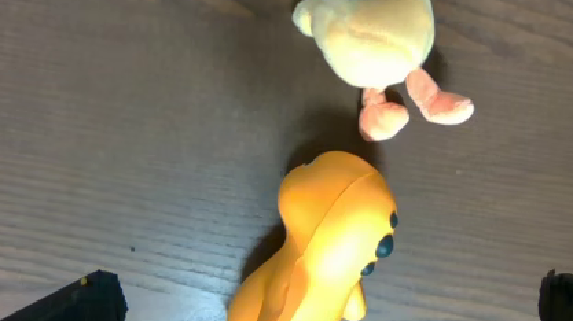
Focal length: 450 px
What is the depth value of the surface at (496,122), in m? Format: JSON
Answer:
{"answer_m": 0.290}
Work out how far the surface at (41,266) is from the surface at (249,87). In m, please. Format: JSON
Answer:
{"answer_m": 0.167}
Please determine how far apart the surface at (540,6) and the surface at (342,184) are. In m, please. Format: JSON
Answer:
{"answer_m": 0.197}
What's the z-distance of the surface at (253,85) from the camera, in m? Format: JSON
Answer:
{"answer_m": 0.286}
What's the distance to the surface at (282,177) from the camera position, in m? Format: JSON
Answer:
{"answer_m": 0.289}
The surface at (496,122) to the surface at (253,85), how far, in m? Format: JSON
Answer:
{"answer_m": 0.165}
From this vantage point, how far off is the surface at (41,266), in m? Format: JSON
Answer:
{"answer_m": 0.288}
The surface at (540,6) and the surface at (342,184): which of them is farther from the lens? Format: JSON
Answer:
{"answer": "surface at (540,6)"}
